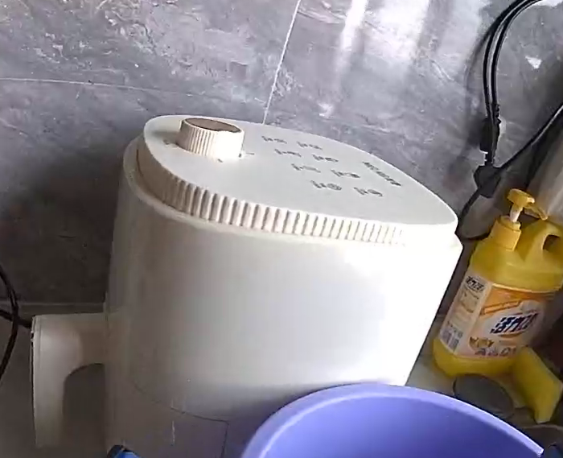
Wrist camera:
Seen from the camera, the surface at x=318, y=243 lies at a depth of 22.5 cm.
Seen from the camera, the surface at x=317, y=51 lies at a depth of 42.7 cm.
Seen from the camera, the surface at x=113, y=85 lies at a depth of 38.7 cm.
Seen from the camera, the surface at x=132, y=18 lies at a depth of 36.7 cm.
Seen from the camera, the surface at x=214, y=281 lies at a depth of 22.4 cm.
